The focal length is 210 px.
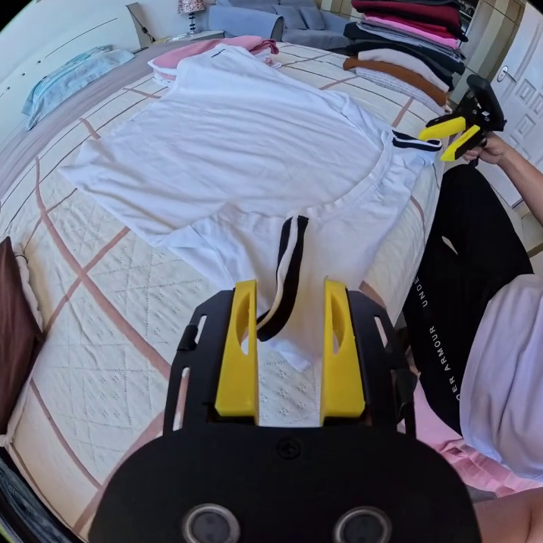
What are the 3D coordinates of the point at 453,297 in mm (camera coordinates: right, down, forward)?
(388, 50, 352)

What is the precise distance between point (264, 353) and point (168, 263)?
0.150 m

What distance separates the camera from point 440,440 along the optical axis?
1.111 ft

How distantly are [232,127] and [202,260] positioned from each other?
285 mm

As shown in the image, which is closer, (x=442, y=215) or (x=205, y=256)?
(x=205, y=256)

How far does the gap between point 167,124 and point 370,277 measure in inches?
19.02

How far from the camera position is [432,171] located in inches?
15.01

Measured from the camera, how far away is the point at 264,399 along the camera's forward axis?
187mm

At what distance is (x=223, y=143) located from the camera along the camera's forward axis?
0.325m

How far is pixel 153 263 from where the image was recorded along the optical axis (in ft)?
0.773

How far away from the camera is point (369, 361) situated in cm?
7.1

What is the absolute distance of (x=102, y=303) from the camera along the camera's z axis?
0.213 meters

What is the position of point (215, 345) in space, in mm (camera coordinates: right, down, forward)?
(-23, 30, 81)

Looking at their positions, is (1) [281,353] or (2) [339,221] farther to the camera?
(2) [339,221]

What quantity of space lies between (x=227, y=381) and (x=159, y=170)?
0.354 m

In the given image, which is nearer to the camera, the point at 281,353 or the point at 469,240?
the point at 281,353

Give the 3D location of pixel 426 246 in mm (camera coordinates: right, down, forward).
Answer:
(389, -70, 450)

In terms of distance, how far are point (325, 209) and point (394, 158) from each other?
224 millimetres

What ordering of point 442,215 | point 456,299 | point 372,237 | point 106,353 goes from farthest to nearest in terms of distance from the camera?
point 442,215 → point 456,299 → point 372,237 → point 106,353

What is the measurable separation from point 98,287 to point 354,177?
0.394 m

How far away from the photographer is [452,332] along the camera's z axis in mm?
326

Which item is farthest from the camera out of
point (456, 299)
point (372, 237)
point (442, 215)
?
point (442, 215)

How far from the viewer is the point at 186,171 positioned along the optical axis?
0.298 meters
